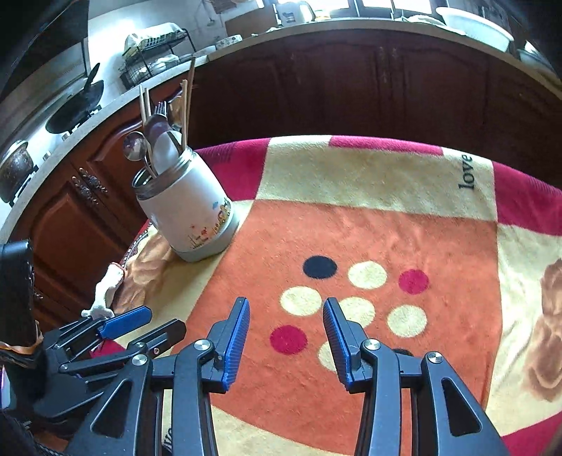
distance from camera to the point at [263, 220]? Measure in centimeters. 29 centimeters.
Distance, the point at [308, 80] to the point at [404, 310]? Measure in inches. 37 inches.
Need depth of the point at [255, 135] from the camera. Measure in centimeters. 108 centimeters.
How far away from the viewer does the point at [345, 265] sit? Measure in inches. 9 inches.
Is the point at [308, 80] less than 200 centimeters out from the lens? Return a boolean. True
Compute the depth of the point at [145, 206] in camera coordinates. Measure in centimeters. 20 centimeters.
